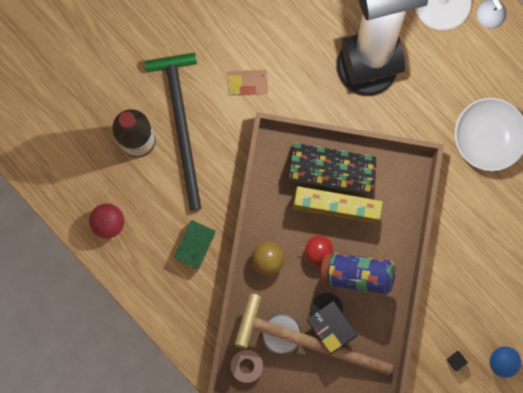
* **viewer distance to the box located at (332, 327):** 2.68 metres
* **the bowl located at (490, 134) depth estimate:** 2.79 metres
* **depth reading for the cube located at (457, 360):** 2.72 metres
* **the bottle located at (134, 133) range from camera:** 2.54 metres
* **the spot at pixel (288, 5) distance from lens:** 2.81 metres
* **estimated depth of the spot at pixel (312, 183):** 2.70 metres
